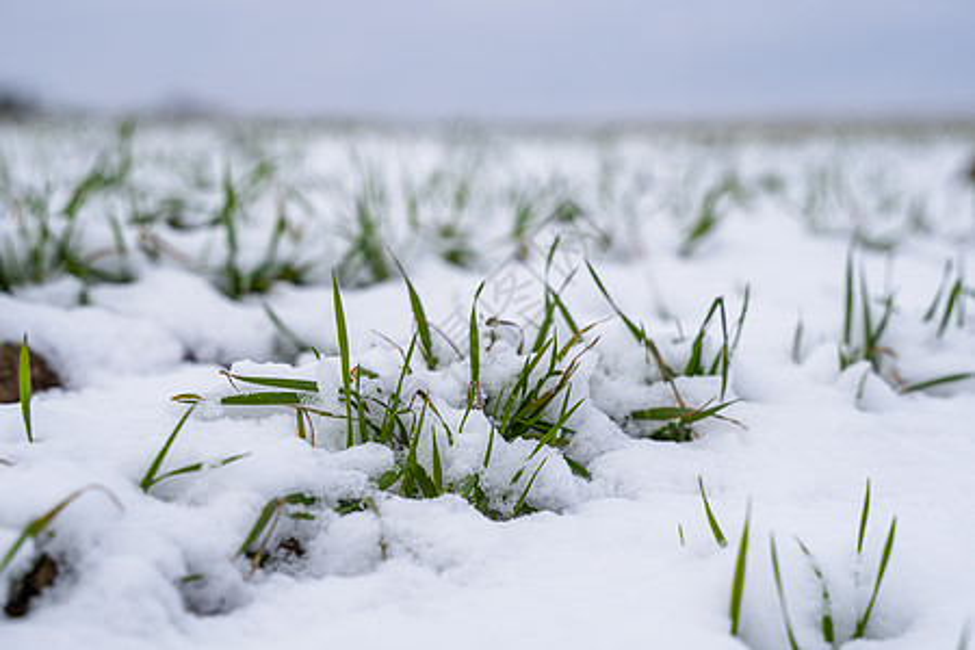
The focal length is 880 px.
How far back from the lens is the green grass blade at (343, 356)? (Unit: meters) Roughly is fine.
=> about 0.40 meters
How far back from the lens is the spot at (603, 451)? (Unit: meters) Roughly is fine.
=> about 0.44 meters
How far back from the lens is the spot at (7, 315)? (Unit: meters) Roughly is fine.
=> about 0.51 meters
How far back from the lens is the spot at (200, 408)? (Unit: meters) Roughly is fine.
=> about 0.41 meters
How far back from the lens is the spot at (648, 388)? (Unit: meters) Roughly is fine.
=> about 0.48 meters
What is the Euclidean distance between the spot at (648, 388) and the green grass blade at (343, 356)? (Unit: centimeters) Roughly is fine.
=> about 17 centimeters
